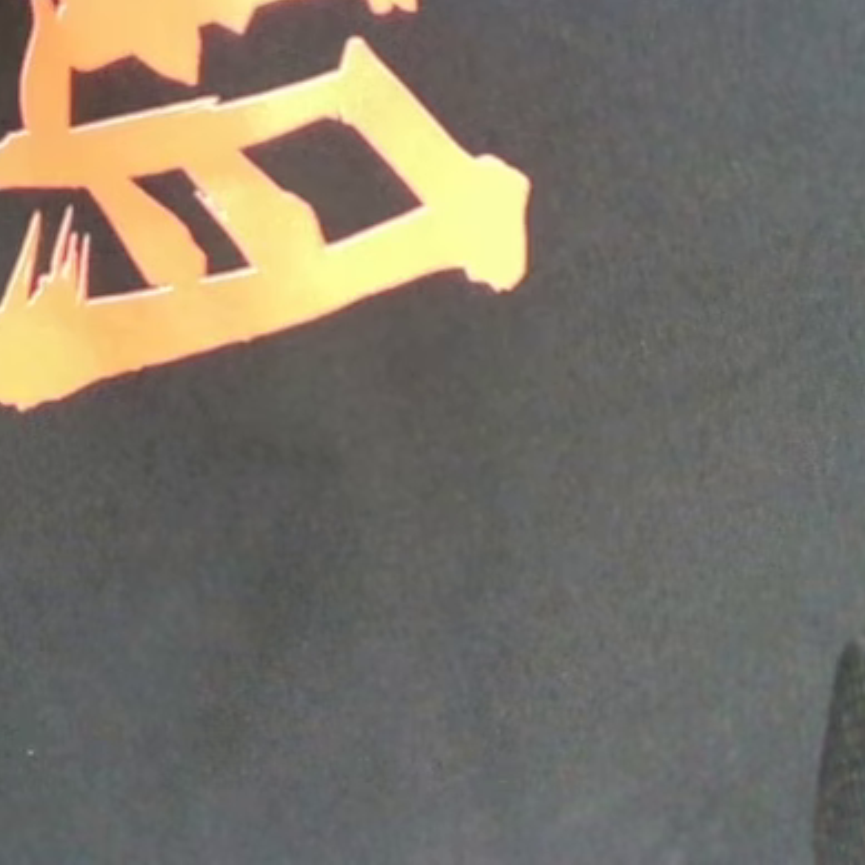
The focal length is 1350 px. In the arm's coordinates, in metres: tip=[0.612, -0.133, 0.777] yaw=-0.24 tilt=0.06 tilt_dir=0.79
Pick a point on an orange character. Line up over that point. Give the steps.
Orange character: at (225, 223)
Spot straight below the gripper: (259, 396)
Offset right in the image ≈ -0.005 m
Offset up in the image ≈ 0.024 m
Image right, in the arm's axes = (cos(yaw), sin(yaw)) = (cos(-0.24), sin(-0.24)) = (0.971, -0.238)
Image up, in the arm's axes = (-sin(yaw), cos(yaw)) = (0.238, 0.971)
Move = offset right · image right + offset up · image up = -0.005 · (0.971, -0.238) + 0.024 · (0.238, 0.971) = (0.001, 0.024) m
New position = tip + move = (0.612, -0.133) + (0.001, 0.024) = (0.613, -0.109) m
Distance to move = √(0.001² + 0.024²) = 0.024 m
Lined up before moving (within 0.02 m)? 0.024 ≥ 0.02, so no
